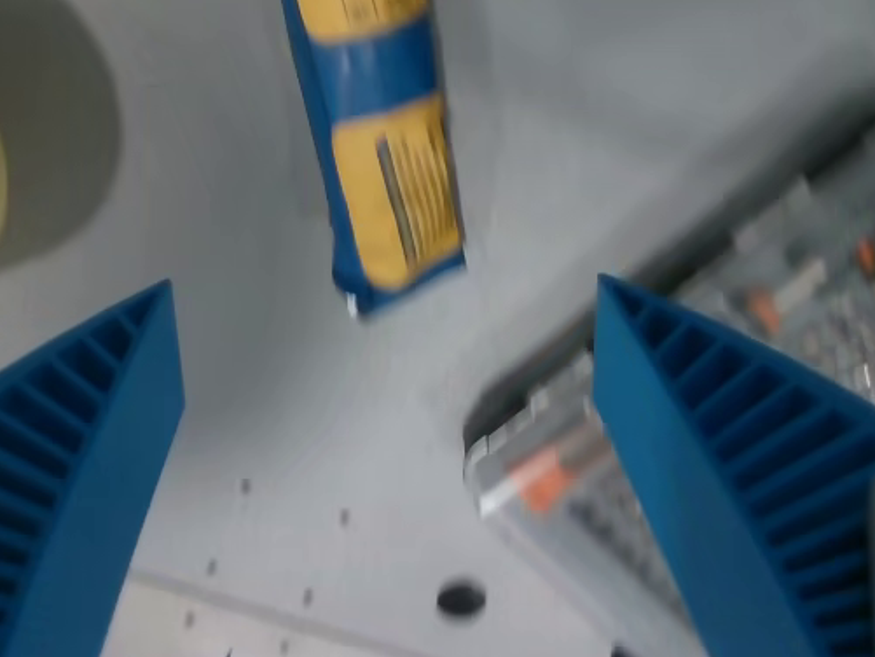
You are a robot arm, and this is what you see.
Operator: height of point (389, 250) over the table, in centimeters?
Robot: About 2.8 centimeters
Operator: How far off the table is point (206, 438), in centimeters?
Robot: About 0.0 centimeters
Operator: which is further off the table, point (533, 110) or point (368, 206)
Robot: Point (368, 206)
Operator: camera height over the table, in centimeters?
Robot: About 30.2 centimeters
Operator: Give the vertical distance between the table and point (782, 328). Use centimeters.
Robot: About 1.6 centimeters
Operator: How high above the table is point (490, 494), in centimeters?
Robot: About 1.8 centimeters
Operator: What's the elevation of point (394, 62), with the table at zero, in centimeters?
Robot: About 2.8 centimeters
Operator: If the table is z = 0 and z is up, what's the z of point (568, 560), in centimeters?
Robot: About 1.7 centimeters
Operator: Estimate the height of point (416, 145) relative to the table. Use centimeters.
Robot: About 2.7 centimeters
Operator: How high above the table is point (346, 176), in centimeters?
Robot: About 2.8 centimeters
